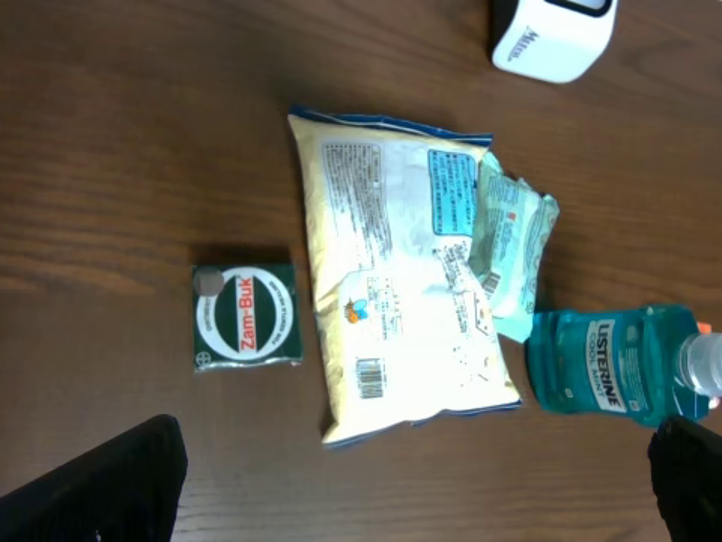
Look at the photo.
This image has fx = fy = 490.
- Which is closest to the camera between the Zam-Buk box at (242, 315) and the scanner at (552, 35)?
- The Zam-Buk box.
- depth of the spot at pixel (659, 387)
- 25.6 cm.
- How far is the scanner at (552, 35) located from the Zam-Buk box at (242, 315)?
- 31.1 cm.
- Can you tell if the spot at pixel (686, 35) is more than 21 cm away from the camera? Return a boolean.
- True
